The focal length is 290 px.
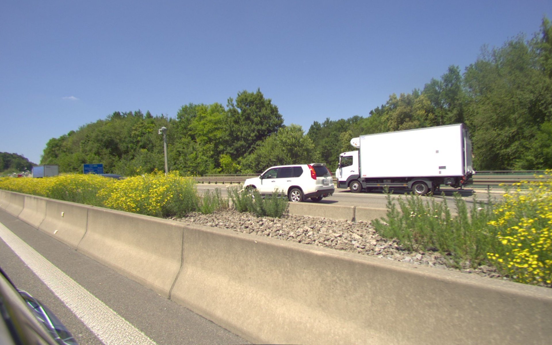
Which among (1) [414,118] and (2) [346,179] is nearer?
(2) [346,179]

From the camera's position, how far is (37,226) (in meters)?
7.96

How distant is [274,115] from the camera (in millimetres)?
37574

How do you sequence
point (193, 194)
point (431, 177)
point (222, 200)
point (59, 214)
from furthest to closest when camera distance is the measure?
1. point (431, 177)
2. point (59, 214)
3. point (222, 200)
4. point (193, 194)

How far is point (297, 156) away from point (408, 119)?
3612 cm

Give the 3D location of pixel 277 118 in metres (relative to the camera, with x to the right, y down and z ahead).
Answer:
(0.71, -6.93, 38.25)

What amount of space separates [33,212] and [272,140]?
82.0ft

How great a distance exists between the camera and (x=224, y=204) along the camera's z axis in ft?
20.5

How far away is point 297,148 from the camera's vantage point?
95.8ft

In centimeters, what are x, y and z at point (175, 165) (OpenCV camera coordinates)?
(-2081, -120, 6214)

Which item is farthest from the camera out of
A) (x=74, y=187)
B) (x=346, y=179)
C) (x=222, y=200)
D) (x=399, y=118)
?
(x=399, y=118)

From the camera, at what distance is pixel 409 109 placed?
2154 inches

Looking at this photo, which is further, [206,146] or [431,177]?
[206,146]

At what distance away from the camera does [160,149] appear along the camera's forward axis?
6665 cm

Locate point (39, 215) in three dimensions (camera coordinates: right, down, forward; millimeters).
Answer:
(-6861, 1259, 8473)

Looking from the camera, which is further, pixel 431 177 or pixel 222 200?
pixel 431 177

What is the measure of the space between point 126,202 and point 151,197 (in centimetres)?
43

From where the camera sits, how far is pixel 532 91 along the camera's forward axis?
28.4 metres

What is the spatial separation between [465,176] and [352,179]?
23.4ft

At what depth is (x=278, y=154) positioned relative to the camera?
95.2ft

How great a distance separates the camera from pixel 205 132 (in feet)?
166

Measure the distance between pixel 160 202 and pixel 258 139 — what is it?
33.3 metres

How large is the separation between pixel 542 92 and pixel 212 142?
4414 centimetres
